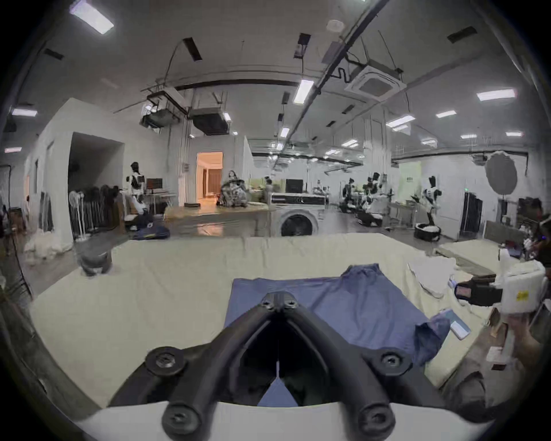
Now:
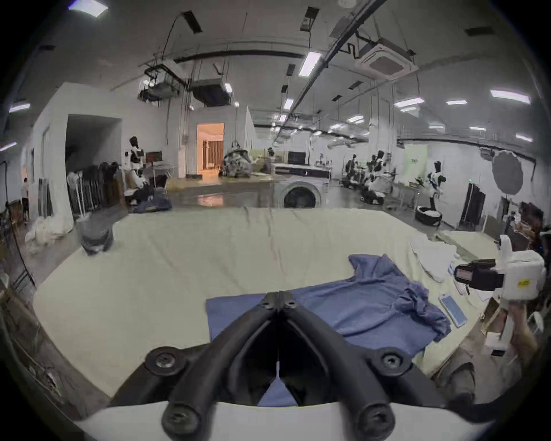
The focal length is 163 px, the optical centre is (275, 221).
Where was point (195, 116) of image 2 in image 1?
[195, 144]
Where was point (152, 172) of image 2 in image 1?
[153, 198]
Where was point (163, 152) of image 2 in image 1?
[163, 179]
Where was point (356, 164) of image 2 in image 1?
[352, 188]
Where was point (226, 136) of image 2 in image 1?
[225, 164]
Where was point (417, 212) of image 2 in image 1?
[416, 230]
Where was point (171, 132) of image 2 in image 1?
[172, 160]
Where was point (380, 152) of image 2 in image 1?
[376, 174]
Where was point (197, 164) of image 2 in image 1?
[196, 193]
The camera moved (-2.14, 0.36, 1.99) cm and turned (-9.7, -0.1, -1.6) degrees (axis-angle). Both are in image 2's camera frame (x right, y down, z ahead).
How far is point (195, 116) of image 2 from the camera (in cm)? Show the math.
In image 1: (195, 144)
Lens distortion: too large to triangulate
Depth by eye ≈ 513.4 cm
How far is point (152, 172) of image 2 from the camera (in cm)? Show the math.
In image 1: (153, 198)
Lens distortion: too large to triangulate
Depth by eye ≈ 410.8 cm
